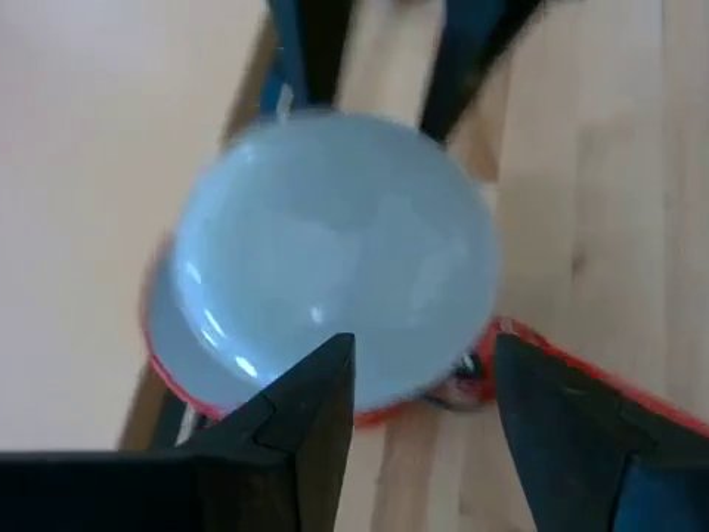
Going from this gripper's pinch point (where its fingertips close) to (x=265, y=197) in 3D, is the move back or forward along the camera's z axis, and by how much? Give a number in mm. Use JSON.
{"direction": "forward", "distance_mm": 20}

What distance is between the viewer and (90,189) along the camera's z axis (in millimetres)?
465

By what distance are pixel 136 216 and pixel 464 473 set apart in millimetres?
334

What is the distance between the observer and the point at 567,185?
0.907 ft

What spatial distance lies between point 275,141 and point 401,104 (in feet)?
0.80

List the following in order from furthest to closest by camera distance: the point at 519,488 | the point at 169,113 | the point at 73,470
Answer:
the point at 169,113 → the point at 519,488 → the point at 73,470

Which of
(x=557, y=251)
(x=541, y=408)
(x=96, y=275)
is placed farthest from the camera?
(x=96, y=275)

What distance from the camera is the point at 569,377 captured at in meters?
0.08

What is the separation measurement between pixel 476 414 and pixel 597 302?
0.288 feet

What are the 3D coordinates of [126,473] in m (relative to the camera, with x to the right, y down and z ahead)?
(-0.016, 0.015, 0.035)

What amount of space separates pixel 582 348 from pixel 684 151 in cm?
12.6

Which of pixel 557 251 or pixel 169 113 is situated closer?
pixel 557 251

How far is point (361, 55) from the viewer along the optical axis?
392 mm

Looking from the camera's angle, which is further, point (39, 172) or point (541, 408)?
point (39, 172)

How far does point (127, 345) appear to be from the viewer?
36.3cm

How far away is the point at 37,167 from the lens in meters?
0.52

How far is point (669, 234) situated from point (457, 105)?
0.539ft

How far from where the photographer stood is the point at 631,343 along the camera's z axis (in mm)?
231

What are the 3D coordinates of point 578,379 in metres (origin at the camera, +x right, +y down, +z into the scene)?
(0.038, 0.019, 0.078)

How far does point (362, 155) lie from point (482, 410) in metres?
0.17

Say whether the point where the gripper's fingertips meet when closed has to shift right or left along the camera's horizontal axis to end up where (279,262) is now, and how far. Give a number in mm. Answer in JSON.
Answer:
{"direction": "left", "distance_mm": 35}

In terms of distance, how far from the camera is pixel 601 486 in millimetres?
61

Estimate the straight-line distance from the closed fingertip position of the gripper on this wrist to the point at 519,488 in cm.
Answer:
16.3

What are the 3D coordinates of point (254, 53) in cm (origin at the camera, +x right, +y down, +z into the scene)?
(-9.1, -19.5, 44.5)

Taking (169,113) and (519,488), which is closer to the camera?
(519,488)

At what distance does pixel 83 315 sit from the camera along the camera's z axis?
397 mm

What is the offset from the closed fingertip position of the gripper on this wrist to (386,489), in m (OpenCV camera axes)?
(0.001, 0.101, 0.147)
